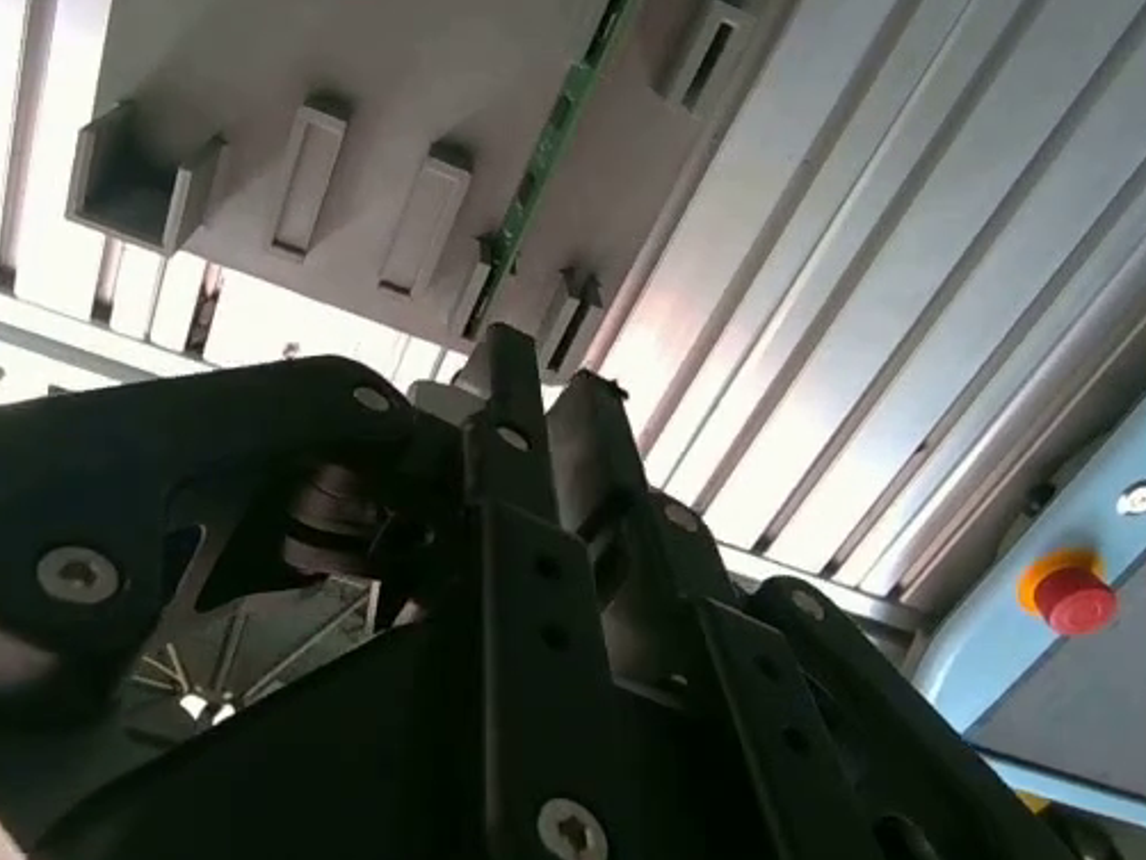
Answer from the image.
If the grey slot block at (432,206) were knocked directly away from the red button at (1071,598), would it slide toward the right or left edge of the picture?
left
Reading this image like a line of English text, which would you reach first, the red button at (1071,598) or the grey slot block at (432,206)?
the grey slot block
